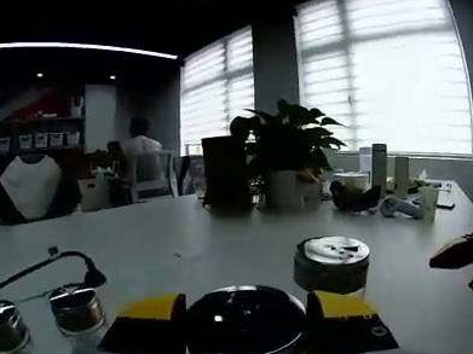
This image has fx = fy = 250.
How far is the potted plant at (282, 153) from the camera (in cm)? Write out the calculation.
Physical span ≈ 29.9 cm
Edges: (249, 169), (330, 131)
Span in the image = √((330 - 249)² + (169 - 131)²) = 89 px
Depth = focal length × physical span / span in the image = 250 × 29.9 / 89 = 84.0 cm
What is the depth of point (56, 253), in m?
0.278
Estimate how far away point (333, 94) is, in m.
2.364
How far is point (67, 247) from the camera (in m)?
0.462
